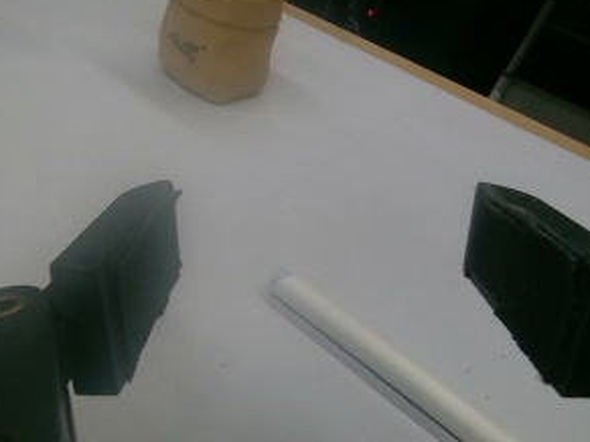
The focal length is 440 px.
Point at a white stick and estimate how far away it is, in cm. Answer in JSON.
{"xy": [376, 359], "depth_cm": 18.0}
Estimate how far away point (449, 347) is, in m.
0.201
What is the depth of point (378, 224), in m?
0.257
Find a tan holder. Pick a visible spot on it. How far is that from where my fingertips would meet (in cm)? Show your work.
Where the fingertips would meet: pixel (322, 224), depth ≈ 11.2 cm
Tan holder: pixel (219, 29), depth ≈ 28.4 cm
Ahead = object depth − fingertip depth = 28.4 − 11.2 = 17.2 cm
Right of the fingertips ≈ -5.2 cm
Down from the fingertips ≈ -11.6 cm
Straight-line distance = √(ahead² + right² + down²) = √(17.2² + (-5.2)² + (-11.6)²) = 21.4 cm
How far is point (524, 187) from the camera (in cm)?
33.3
